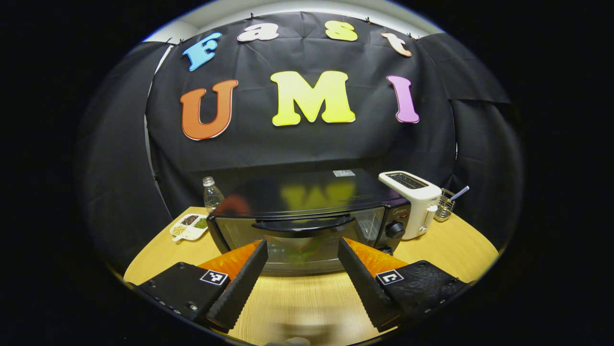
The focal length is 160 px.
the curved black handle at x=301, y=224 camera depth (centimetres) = 18.3
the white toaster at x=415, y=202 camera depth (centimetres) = 27.2
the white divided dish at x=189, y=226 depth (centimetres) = 38.0
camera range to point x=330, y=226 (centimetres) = 17.8
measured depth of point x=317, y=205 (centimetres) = 21.6
